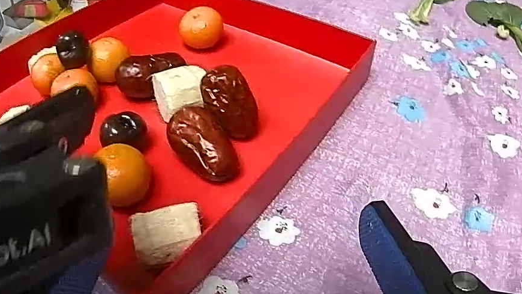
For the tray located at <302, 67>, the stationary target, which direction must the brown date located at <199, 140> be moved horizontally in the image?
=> Right
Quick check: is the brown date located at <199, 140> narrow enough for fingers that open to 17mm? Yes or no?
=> No
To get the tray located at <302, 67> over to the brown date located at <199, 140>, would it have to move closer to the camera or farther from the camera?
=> Closer
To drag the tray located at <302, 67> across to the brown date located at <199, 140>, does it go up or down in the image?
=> Down
